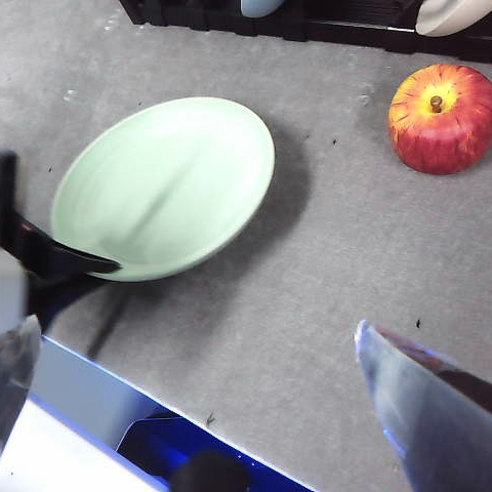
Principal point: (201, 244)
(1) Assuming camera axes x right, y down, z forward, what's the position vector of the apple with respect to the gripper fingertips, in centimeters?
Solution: 15.7, -10.9, 17.1
